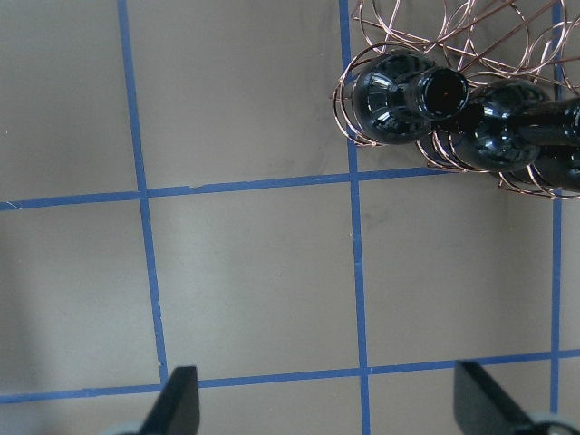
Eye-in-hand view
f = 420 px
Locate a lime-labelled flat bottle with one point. I can't see the lime-labelled flat bottle here.
